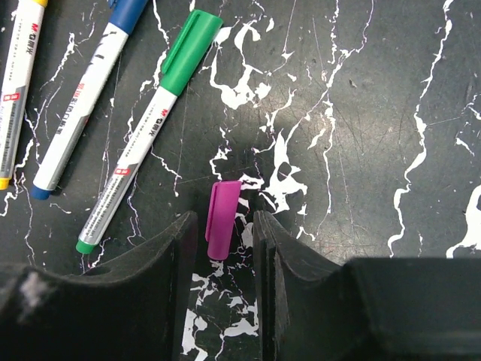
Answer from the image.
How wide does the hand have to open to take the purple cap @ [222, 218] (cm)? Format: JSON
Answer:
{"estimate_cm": 1.5}
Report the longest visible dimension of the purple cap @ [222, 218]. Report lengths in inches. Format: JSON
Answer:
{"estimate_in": 1.6}
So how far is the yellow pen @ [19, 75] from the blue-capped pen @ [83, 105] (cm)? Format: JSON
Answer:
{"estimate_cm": 3.7}
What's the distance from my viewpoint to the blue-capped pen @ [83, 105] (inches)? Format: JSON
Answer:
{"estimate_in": 5.8}
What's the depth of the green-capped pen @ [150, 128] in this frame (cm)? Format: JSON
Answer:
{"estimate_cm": 14.4}
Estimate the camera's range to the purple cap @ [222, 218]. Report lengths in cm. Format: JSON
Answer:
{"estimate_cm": 14.8}
